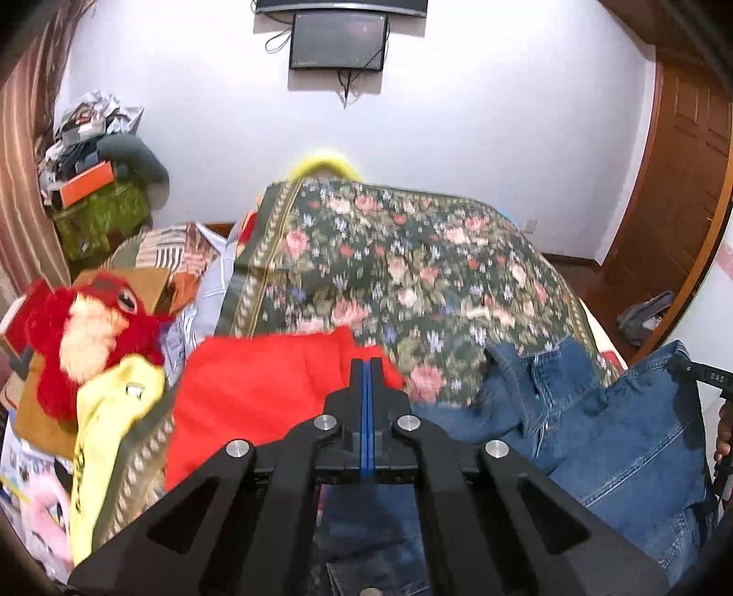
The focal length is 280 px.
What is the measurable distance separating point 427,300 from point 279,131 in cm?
110.4

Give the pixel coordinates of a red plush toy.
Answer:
[86,330]

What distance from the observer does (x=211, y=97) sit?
91.1cm

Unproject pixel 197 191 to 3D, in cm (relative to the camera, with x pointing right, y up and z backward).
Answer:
(-88.9, 54.4, -120.5)

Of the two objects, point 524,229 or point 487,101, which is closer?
point 487,101

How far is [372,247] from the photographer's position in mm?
506

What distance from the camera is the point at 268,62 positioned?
0.858 m

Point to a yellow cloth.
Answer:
[115,412]

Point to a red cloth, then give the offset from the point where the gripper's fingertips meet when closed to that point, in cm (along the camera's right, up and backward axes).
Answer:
[256,394], offset (-11.8, -7.0, -14.0)

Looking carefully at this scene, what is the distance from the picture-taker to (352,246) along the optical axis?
49.2cm

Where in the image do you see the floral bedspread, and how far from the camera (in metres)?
[390,256], 0.516 metres

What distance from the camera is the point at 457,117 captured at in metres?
1.109

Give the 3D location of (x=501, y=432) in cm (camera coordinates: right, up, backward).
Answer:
(12.9, -13.1, -22.5)

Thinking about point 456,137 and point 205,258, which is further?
point 456,137

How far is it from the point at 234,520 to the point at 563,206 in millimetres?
2031

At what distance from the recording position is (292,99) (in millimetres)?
998

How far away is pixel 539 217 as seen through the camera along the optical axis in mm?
1501

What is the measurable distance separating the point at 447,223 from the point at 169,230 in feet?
2.697

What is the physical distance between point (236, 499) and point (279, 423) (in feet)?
0.734

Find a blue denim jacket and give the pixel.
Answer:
(595, 431)

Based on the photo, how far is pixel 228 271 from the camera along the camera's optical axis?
43.0cm

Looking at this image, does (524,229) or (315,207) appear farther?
(524,229)

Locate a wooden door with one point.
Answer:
[678,151]
